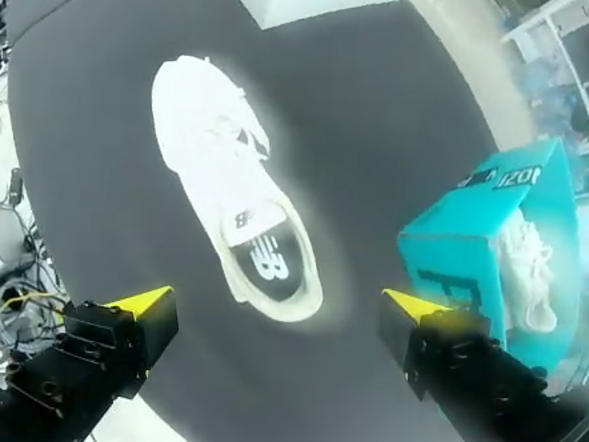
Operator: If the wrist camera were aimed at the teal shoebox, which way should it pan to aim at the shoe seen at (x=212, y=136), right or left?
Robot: Left
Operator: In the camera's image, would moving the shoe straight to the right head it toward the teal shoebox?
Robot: Yes
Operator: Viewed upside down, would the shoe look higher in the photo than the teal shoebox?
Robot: No
